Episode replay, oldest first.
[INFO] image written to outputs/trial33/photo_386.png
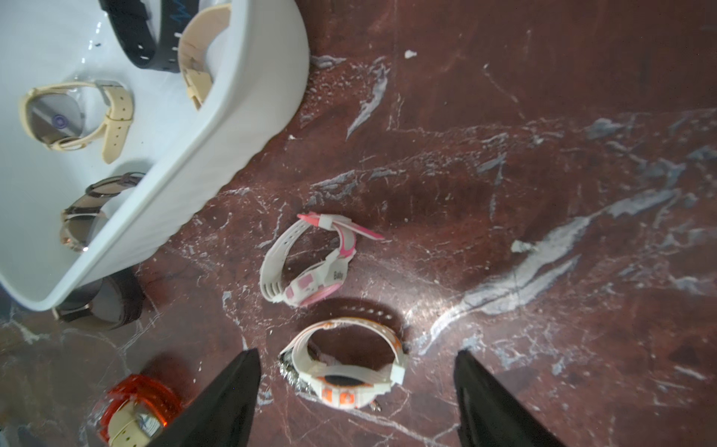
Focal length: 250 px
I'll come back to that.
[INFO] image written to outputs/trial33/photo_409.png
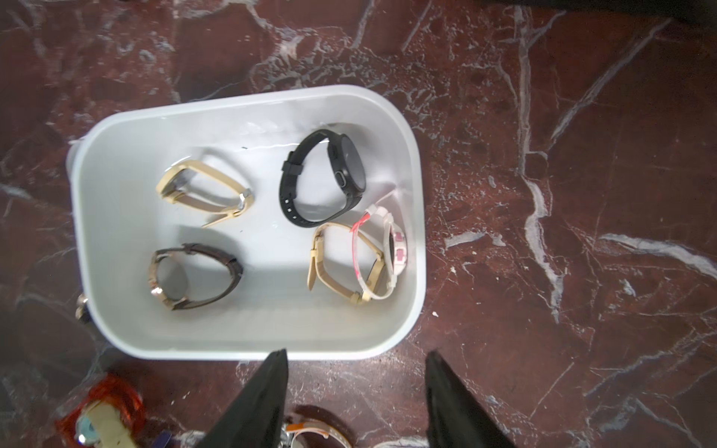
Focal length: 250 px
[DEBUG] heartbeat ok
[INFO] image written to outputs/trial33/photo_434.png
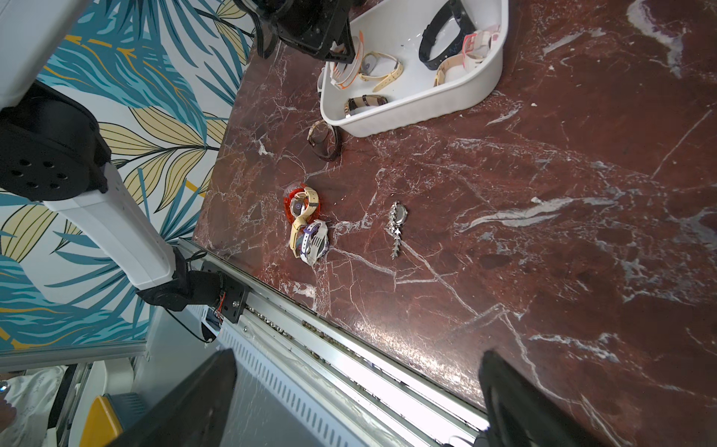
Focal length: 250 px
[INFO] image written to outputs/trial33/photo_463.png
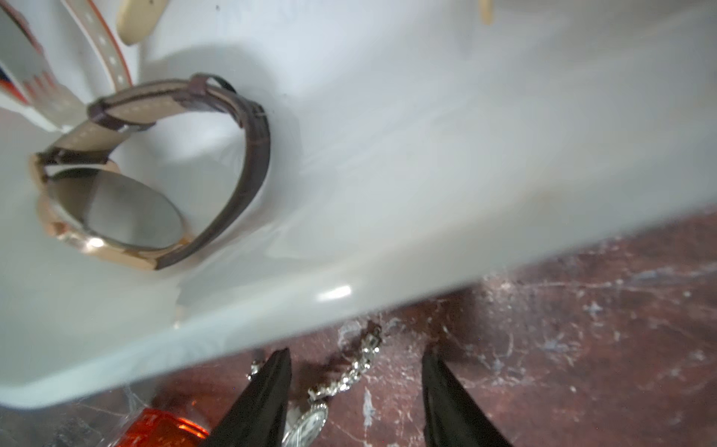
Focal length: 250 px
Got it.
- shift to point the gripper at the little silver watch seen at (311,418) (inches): left: 0.8 and down: 2.0
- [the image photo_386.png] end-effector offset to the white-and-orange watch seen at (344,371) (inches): left: 0.2, down: 1.9 and forward: 1.2
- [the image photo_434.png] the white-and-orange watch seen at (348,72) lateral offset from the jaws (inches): left: 0.3
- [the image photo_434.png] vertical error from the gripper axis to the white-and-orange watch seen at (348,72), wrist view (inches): up: 4.1
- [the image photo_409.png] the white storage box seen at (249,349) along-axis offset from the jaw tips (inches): 2.2
